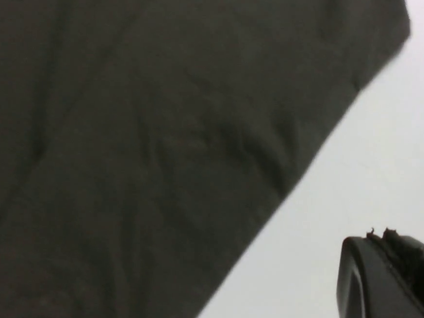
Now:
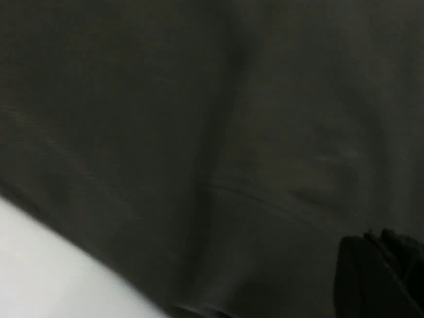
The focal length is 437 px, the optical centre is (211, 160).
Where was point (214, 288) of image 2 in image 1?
out of view
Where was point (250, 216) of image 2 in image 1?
out of view
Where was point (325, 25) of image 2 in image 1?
[76, 196]
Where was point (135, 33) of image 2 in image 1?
out of view
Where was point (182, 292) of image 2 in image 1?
out of view
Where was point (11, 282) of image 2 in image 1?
out of view
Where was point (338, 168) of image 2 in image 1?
[90, 299]
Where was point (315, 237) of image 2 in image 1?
out of view
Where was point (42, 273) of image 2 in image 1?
out of view
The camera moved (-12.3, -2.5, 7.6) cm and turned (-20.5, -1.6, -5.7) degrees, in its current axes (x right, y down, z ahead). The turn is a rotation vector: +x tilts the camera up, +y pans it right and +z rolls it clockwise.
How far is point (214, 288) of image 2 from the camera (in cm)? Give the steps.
Same point in image 1: out of view, so can't triangulate
Estimated depth ≈ 18.7 cm
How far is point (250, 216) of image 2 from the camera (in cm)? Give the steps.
Same point in image 1: out of view, so can't triangulate
Estimated depth ≈ 18.8 cm
